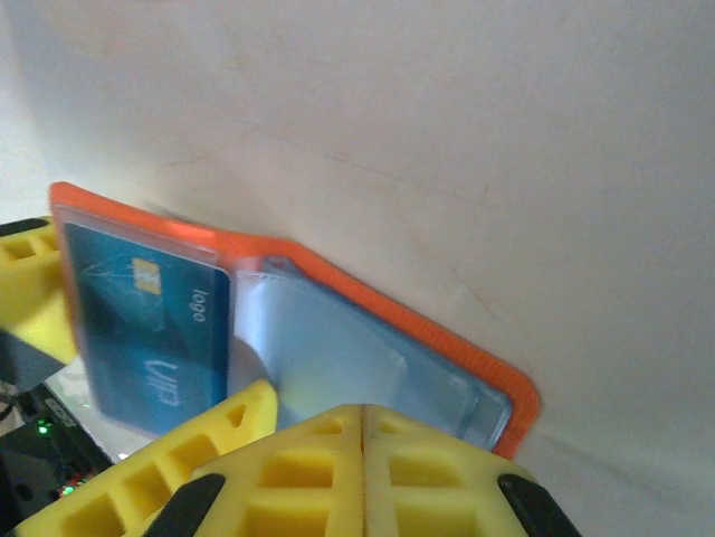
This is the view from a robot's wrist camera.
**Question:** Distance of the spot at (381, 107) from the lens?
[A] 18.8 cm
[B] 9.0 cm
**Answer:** [B]

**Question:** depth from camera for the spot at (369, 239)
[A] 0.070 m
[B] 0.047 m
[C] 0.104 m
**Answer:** [C]

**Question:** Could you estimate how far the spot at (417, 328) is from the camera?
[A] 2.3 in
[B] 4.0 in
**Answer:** [B]

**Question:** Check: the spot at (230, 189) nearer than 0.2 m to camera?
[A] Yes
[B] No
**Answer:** [A]

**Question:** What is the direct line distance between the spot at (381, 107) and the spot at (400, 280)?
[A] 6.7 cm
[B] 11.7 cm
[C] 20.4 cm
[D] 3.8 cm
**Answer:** [D]

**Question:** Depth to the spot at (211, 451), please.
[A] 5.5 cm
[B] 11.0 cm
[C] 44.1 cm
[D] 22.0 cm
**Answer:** [B]

